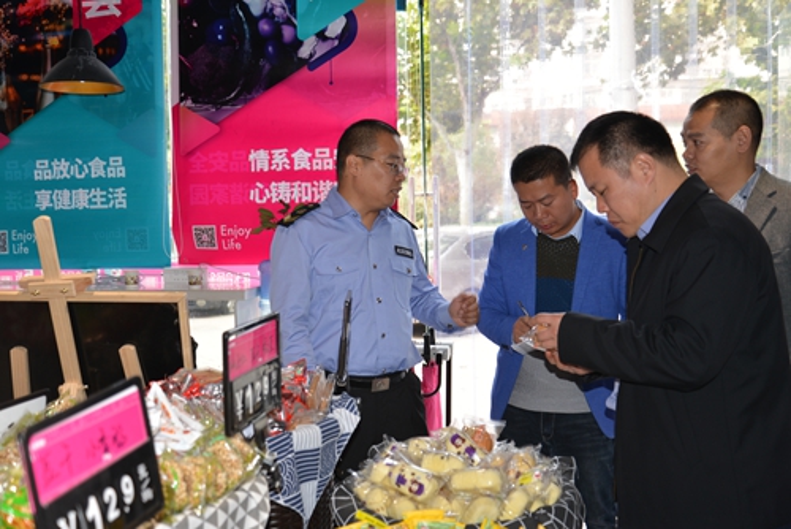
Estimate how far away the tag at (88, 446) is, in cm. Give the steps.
Edge pixels: (33, 474), (143, 403)
Real size ≈ 13.3 cm
Size in the image = √((143 - 33)² + (474 - 403)²) = 131 px
Focal length ≈ 830 px
Distance = focal length × real size / size in the image = 830 × 13.3 / 131 = 84.3 cm
